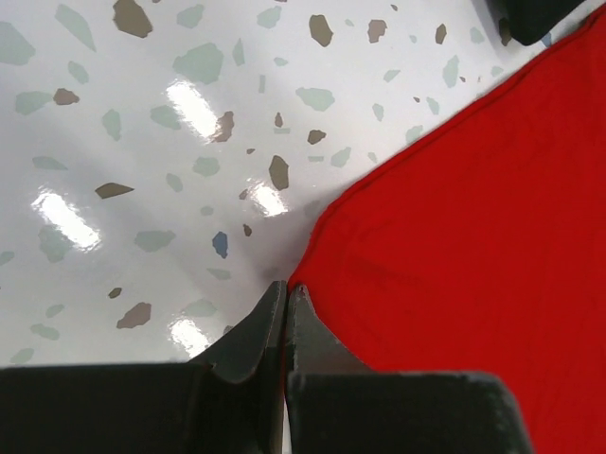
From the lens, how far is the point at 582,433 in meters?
0.348

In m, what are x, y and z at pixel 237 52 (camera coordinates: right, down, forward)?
(-0.042, -0.103, 0.212)

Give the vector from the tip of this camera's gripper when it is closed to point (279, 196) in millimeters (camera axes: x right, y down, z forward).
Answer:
(-10, -45, 81)

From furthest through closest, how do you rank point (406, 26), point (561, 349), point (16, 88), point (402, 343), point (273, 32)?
point (561, 349), point (402, 343), point (406, 26), point (273, 32), point (16, 88)

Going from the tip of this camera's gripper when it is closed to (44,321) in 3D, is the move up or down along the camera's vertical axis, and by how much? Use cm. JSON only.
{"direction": "down", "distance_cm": 2.4}

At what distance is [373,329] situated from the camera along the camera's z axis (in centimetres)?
25.8

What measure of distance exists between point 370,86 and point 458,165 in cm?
8.7

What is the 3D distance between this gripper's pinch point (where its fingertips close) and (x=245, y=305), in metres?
0.090

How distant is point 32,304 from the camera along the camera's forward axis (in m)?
0.192

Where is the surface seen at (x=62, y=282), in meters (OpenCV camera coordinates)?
(-0.132, 0.028, 0.196)

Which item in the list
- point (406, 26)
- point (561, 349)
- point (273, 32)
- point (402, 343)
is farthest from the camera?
point (561, 349)

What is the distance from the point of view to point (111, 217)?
0.656ft

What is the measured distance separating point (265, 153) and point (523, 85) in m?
0.209

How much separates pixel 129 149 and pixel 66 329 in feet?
0.340

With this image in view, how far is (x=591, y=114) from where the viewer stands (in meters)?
0.307

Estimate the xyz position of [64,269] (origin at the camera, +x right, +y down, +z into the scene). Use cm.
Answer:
(-13.1, 2.1, 19.5)

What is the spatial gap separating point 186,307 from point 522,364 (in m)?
0.283

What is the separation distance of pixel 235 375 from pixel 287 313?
51 millimetres

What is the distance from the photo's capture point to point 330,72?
23.1 cm

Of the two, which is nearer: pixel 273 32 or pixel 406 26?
pixel 273 32

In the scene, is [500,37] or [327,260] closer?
[327,260]

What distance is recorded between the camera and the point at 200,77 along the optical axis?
20.7 cm

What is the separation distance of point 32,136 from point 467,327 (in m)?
0.310

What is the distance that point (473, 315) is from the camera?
0.289 metres

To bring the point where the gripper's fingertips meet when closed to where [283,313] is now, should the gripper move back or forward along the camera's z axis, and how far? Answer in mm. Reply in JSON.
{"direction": "back", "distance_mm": 35}

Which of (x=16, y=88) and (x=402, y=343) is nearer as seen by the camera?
(x=16, y=88)

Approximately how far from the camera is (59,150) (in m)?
0.189
